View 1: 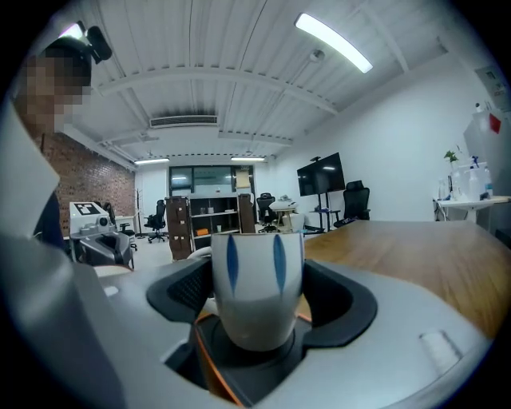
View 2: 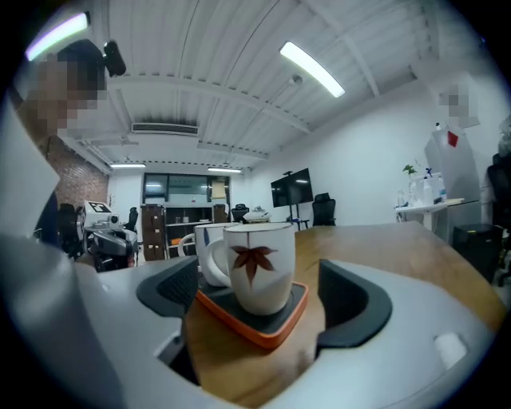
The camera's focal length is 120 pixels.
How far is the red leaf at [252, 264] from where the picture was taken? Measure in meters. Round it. Around 0.1 meters.
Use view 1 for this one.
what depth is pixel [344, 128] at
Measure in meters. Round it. Around 2.0 meters.
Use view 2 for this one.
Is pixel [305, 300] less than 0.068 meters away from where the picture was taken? No.
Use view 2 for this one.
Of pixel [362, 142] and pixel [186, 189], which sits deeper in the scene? Pixel [186, 189].
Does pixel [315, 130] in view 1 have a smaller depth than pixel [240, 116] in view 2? No.
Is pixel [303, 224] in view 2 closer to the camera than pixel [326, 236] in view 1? No.
